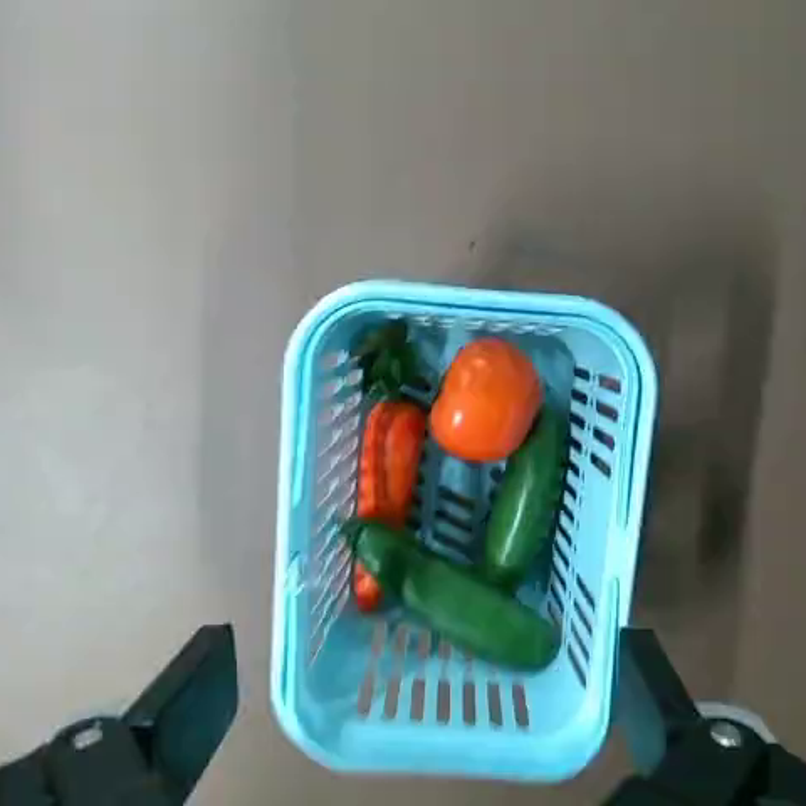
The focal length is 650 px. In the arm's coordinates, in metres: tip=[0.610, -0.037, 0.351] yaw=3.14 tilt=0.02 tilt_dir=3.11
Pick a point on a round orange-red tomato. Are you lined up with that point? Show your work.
Round orange-red tomato: at (486, 398)
Where the gripper would land: (448, 440)
Gap right in the picture: about 0.024 m
Gap up in the picture: about 0.028 m
Picture right, in the arm's axes = (cos(yaw), sin(yaw)) = (cos(3.14), sin(3.14)) = (-1.000, 0.002)
Picture up, in the arm's axes = (-sin(yaw), cos(yaw)) = (-0.002, -1.000)
Move = gap right * picture right + gap up * picture up = 0.024 * (-1.000, 0.002) + 0.028 * (-0.002, -1.000) = (-0.024, -0.028) m
New position = tip + move = (0.610, -0.037) + (-0.024, -0.028) = (0.586, -0.065) m
Distance to move = sqrt((-0.024)^2 + (-0.028)^2) = 0.037 m
Lined up (within 0.02 m)? 0.037 >= 0.02, so no
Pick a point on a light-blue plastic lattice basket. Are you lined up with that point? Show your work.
Light-blue plastic lattice basket: at (308, 554)
Where the gripper would land: (448, 440)
Gap right in the picture: about -0.082 m
Gap up in the picture: about -0.056 m
Picture right, in the arm's axes = (cos(yaw), sin(yaw)) = (cos(3.14), sin(3.14)) = (-1.000, 0.002)
Picture up, in the arm's axes = (-sin(yaw), cos(yaw)) = (-0.002, -1.000)
Move = gap right * picture right + gap up * picture up = -0.082 * (-1.000, 0.002) + (-0.056) * (-0.002, -1.000) = (0.082, 0.056) m
New position = tip + move = (0.610, -0.037) + (0.082, 0.056) = (0.692, 0.019) m
Distance to move = sqrt(0.082^2 + 0.056^2) = 0.099 m
Lined up (within 0.02 m)? 0.099 >= 0.02, so no
